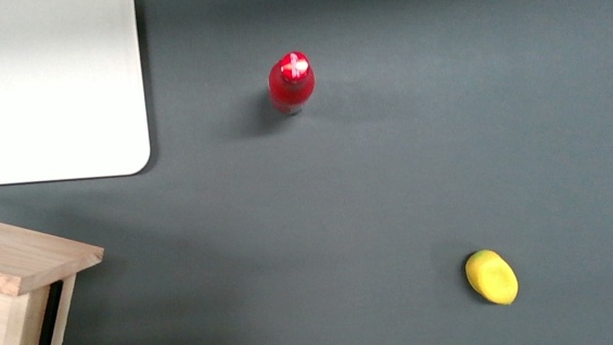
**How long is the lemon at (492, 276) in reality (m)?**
My estimate is 0.086 m.

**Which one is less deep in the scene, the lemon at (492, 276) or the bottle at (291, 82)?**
That would be the bottle.

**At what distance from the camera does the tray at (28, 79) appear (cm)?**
The camera is 57.6 cm from the tray at (28, 79).

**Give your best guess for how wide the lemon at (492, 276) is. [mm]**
Probably around 59 mm.

